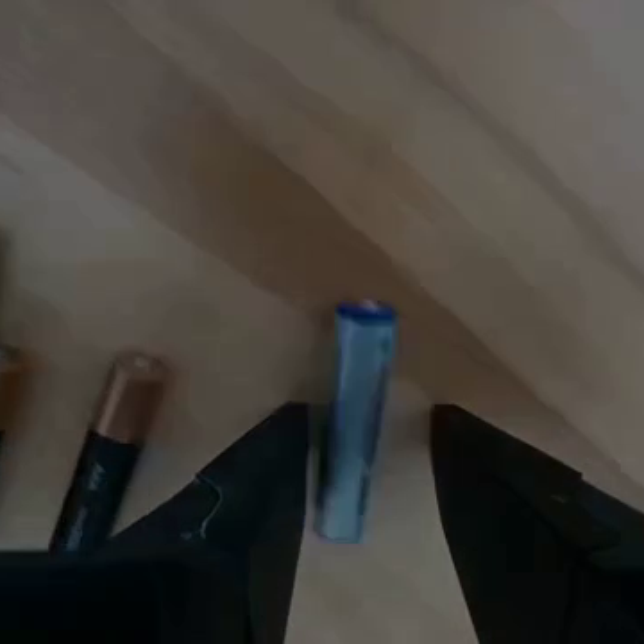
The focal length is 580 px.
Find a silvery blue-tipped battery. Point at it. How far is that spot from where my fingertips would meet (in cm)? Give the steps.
Where the fingertips would meet: pixel (366, 426), depth ≈ 10.9 cm
Silvery blue-tipped battery: pixel (367, 319), depth ≈ 9.8 cm
Forward = object depth − fingertip depth = 9.8 − 10.9 = -1.1 cm
Right of the fingertips ≈ -0.1 cm
Down from the fingertips ≈ -2.0 cm
Total distance = √(forward² + right² + down²) = √((-1.1)² + (-0.1)² + (-2.0)²) = 2.3 cm
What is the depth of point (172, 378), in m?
0.106
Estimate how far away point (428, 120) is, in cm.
9.5
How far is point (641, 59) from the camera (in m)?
0.094
